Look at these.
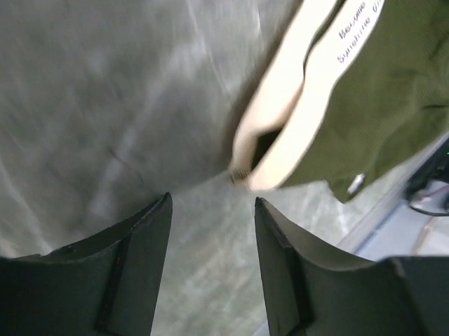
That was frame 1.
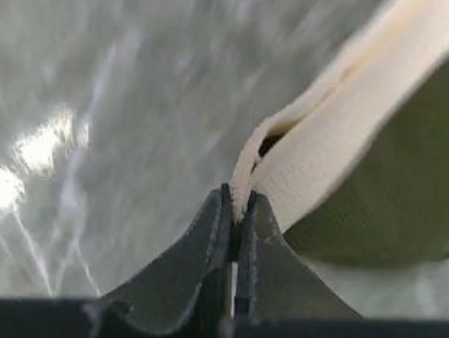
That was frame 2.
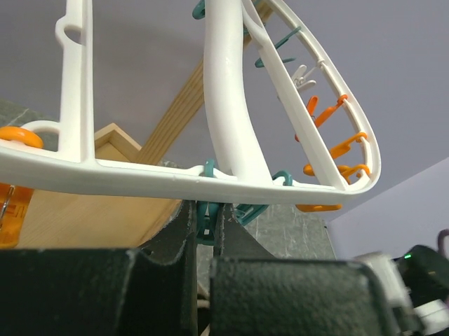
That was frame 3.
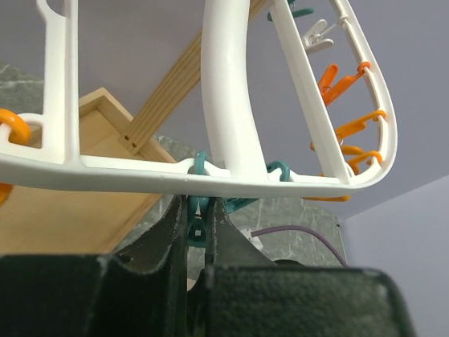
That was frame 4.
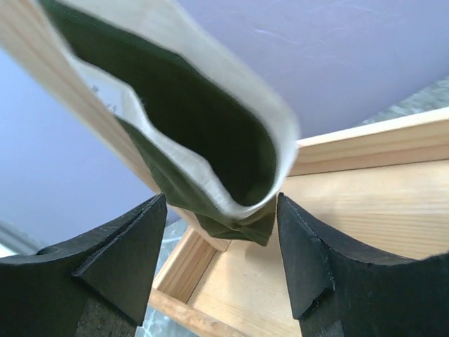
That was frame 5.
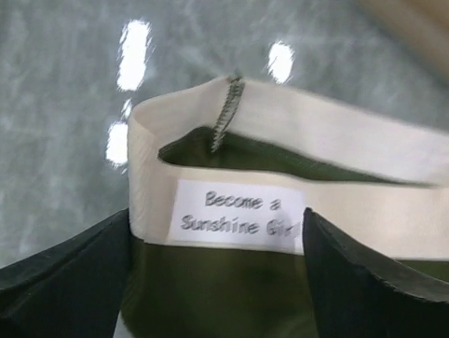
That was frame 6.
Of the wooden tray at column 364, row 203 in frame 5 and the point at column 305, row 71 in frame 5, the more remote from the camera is the point at column 305, row 71 in frame 5.
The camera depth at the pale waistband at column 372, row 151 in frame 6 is 18.9 cm.
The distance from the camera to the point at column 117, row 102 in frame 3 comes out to 59.5 cm.
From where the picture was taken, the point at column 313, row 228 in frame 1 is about 29.4 cm away.
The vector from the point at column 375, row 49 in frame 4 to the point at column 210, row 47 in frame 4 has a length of 53.0 cm.
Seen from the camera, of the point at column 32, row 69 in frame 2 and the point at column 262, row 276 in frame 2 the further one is the point at column 32, row 69 in frame 2.
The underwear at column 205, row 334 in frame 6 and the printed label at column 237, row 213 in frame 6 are 6.4 cm apart.
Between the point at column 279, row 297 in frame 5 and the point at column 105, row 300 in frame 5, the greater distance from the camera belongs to the point at column 279, row 297 in frame 5.
